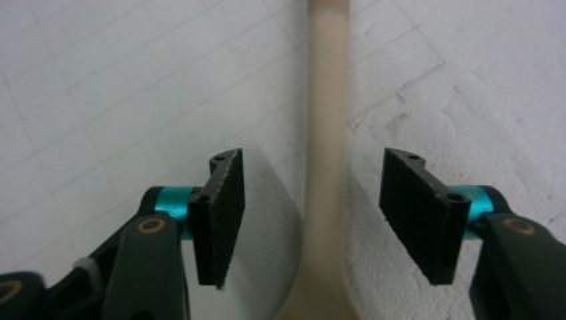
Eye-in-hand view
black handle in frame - No.
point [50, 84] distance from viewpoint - 12.9 centimeters.
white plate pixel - Not visible.
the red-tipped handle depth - Can't see any red-tipped handle.
